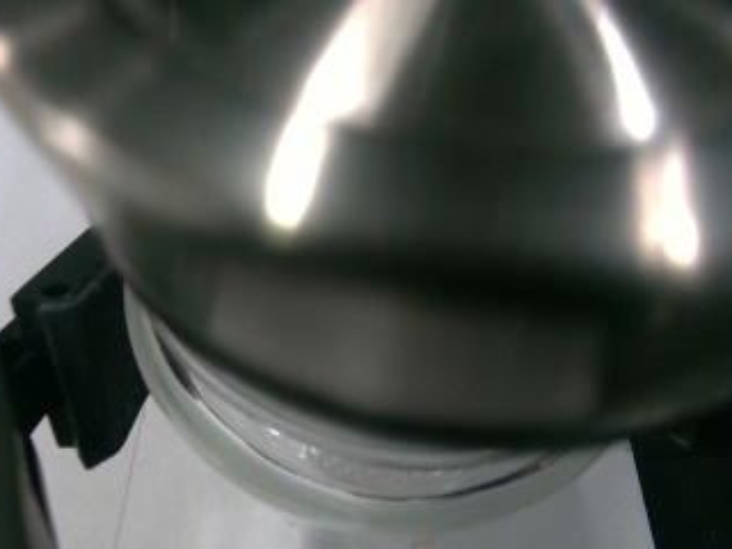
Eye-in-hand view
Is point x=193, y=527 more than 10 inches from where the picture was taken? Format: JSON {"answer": false}
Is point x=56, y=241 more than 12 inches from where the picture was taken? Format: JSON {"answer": false}
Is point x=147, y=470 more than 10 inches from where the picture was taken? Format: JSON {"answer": false}
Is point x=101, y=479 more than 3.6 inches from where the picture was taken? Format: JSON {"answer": true}
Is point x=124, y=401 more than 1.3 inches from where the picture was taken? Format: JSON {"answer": true}
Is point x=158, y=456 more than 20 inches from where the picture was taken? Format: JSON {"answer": false}
